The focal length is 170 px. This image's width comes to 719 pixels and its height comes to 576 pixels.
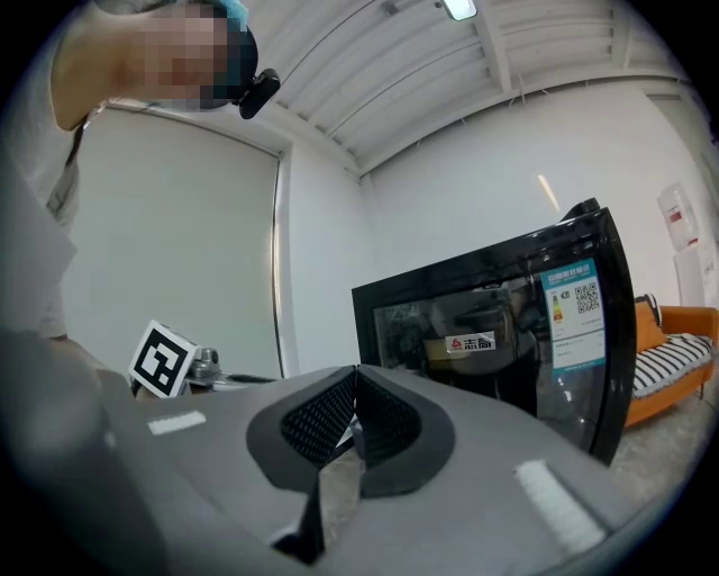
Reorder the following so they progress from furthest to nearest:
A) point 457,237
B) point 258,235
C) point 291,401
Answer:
point 457,237, point 258,235, point 291,401

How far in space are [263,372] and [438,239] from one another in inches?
74.46

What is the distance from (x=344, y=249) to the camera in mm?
1594

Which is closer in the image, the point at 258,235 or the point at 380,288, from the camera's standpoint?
the point at 380,288

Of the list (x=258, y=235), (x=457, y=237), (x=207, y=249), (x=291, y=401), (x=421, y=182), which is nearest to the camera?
(x=291, y=401)

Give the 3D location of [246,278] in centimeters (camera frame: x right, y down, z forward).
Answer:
(-81.0, -4.4, 110.4)

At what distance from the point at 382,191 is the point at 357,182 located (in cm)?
44.2

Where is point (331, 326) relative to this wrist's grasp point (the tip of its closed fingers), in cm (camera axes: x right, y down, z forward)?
(-18.8, 26.1, 112.3)

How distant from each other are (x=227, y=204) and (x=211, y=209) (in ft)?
0.459

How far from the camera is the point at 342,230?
5.399 feet

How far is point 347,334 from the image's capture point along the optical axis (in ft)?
4.352

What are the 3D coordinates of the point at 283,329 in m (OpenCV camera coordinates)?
(-0.512, 0.306, 1.092)

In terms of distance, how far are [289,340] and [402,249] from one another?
56.20 inches

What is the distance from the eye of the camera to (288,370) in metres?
1.024

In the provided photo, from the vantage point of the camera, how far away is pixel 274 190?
1.433m

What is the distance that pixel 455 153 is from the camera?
4.840ft

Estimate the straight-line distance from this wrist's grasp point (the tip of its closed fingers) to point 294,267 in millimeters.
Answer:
1129

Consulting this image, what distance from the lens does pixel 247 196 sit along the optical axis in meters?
1.217

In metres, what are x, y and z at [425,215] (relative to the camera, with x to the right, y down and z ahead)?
(0.717, -0.740, 1.677)

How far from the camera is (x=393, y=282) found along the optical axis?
0.952ft

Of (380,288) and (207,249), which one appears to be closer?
(380,288)

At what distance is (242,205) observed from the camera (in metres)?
1.169

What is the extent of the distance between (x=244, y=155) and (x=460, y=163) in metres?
2.217

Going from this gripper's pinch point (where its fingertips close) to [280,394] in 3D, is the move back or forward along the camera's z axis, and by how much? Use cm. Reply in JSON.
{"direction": "back", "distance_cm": 4.1}

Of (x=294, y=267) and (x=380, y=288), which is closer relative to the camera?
(x=380, y=288)

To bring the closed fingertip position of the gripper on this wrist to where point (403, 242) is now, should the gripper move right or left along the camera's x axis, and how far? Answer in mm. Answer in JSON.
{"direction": "right", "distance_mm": 509}

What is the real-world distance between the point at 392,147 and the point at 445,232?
4.488ft
